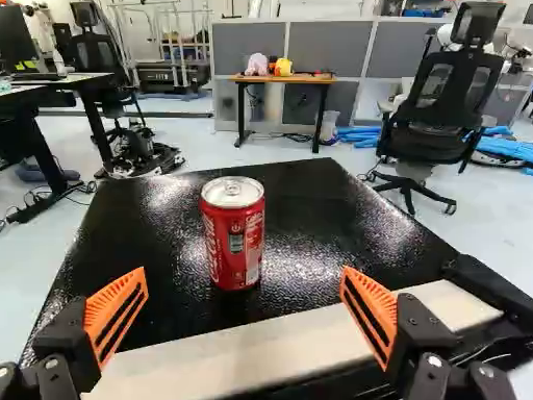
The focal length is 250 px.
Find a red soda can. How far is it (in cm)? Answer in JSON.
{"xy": [232, 199], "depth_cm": 20.8}
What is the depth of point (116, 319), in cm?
14.2
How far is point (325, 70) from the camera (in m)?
2.714
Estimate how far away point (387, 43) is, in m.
2.511
